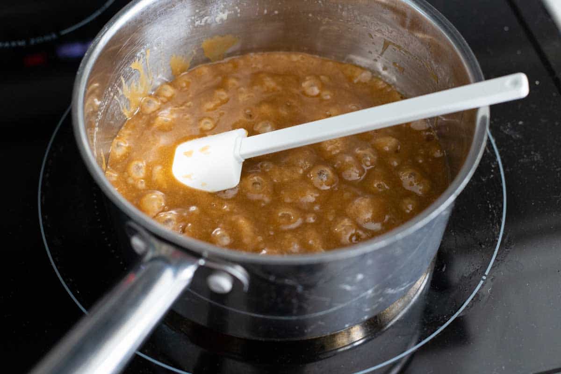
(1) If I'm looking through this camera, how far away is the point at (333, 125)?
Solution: 48.1 cm
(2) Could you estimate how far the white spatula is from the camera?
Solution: 50.7 cm
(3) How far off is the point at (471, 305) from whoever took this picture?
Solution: 49.5 cm
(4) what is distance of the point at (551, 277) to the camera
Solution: 50.1 cm
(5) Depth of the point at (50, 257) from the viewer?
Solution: 50.8 cm
